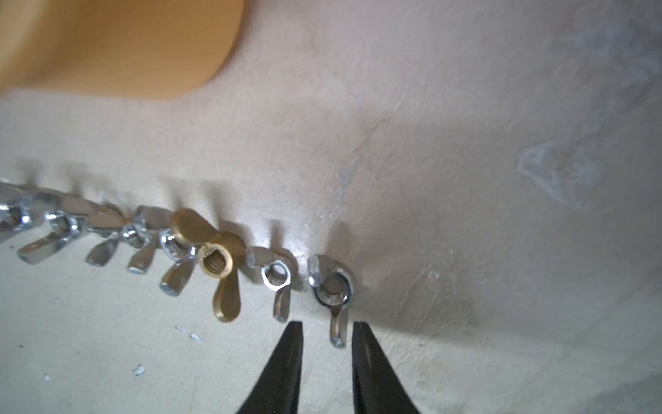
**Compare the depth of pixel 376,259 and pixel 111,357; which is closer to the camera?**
pixel 376,259

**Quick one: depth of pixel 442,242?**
10.1 cm

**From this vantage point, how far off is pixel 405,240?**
10.4 cm

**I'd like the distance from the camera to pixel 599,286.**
9.6 cm

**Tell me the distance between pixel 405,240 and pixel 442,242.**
1.5 cm

